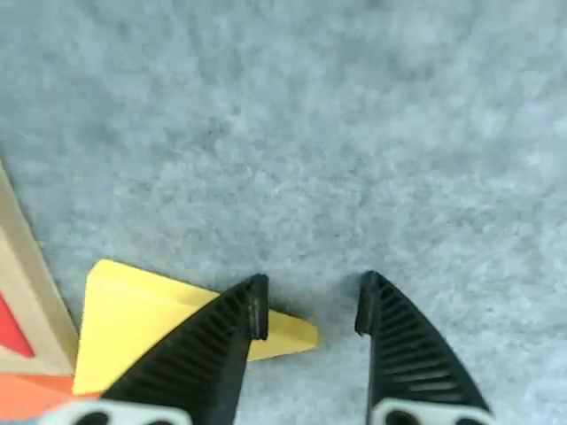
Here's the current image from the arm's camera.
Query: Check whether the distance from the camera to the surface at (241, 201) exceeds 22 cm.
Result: no
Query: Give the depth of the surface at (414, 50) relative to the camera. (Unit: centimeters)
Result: About 8.1 cm.
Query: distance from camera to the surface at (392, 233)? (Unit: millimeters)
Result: It's about 108 mm away.
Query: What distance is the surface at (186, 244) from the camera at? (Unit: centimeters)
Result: Estimated at 11.3 cm.
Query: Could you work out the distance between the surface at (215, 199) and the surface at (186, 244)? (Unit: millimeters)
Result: About 19 mm apart.
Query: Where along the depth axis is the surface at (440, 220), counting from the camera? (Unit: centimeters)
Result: Depth: 10.5 cm.
